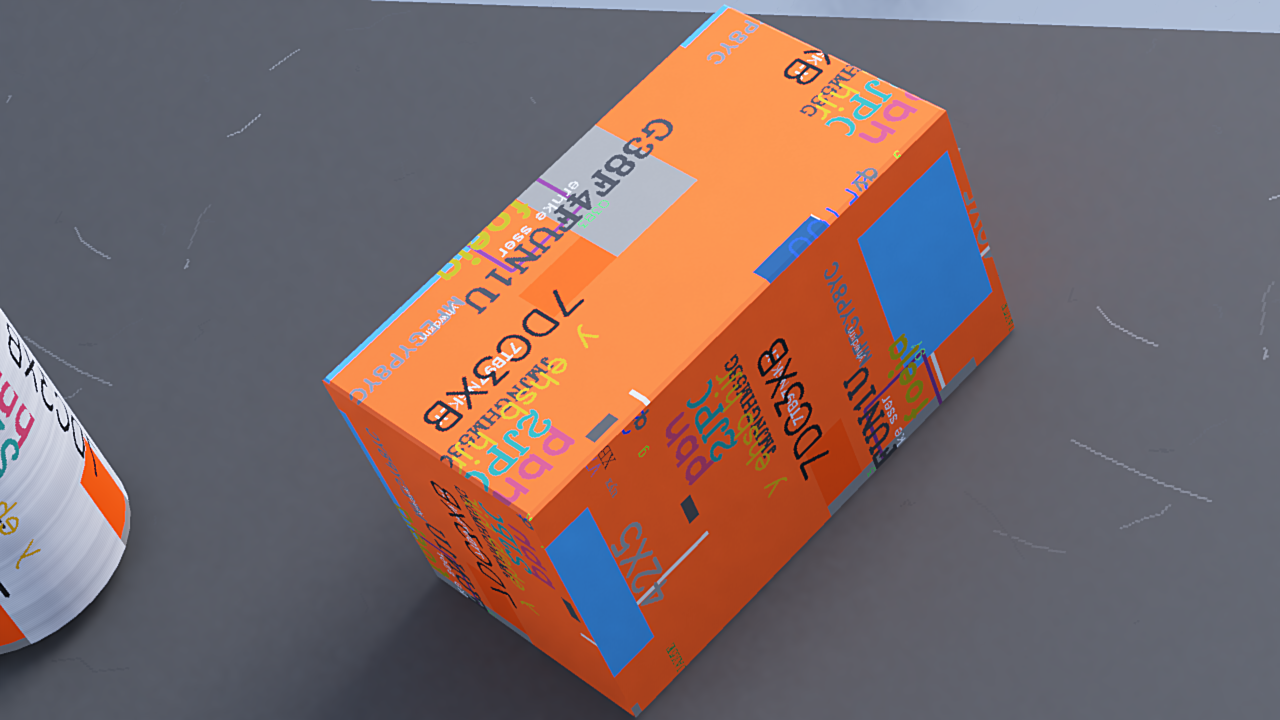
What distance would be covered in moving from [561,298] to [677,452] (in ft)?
0.14

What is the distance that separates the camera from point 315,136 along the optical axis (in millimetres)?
784

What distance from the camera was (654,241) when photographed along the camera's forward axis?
62.0 cm

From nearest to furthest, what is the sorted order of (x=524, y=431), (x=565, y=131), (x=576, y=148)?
(x=524, y=431)
(x=576, y=148)
(x=565, y=131)

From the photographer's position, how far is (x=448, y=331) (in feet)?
2.04

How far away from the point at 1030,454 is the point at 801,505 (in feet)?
0.17

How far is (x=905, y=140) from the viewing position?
24.28 inches

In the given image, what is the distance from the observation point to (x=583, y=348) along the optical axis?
606 millimetres

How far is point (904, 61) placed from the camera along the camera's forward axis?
0.74 metres

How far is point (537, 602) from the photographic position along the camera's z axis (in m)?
0.62

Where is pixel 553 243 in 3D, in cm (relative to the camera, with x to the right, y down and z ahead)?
(-1.8, -2.4, 62.8)

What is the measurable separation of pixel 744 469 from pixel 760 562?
0.03 metres

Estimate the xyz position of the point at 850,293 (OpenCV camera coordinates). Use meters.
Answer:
(0.044, -0.014, 0.623)

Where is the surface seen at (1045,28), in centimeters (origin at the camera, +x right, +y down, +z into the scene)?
(9.9, -8.1, 73.0)

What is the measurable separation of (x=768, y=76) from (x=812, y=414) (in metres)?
0.07

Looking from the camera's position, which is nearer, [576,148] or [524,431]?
[524,431]

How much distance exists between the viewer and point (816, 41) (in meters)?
0.75

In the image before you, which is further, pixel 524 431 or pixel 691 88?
pixel 691 88

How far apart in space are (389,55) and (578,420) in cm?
22.9

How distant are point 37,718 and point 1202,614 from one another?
264mm

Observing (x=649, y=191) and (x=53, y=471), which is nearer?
(x=649, y=191)

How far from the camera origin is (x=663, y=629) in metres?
0.63

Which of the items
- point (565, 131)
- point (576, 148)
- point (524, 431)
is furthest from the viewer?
point (565, 131)
